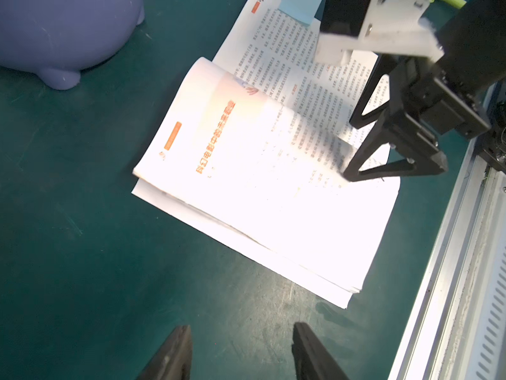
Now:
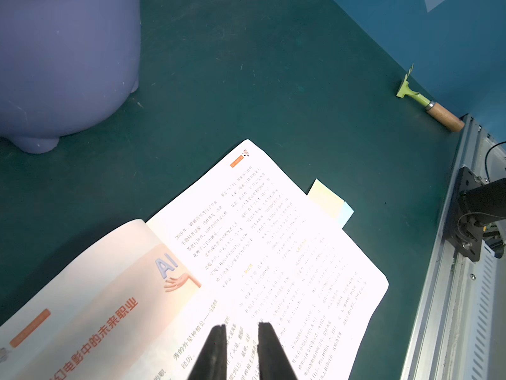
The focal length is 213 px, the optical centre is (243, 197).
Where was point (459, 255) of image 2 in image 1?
[492, 169]
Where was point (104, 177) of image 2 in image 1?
[127, 108]
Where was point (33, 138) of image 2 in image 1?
[59, 70]
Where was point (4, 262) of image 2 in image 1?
[55, 183]
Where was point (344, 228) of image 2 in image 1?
hidden
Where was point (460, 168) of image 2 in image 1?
[499, 79]
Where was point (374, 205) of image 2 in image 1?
hidden
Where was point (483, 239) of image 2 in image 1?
out of view
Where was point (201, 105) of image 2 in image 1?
[208, 32]
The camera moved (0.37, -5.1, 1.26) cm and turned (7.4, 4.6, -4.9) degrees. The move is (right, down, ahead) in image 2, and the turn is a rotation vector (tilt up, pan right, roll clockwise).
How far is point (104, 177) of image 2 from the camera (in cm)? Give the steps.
In image 1: (127, 108)
Lens distortion: small, but non-square pixels can throw off triangulation
Depth by eye ~ 21.0 cm
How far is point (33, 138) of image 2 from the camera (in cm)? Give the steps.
In image 1: (59, 70)
Lens distortion: small, but non-square pixels can throw off triangulation
Depth by eye ~ 18.1 cm
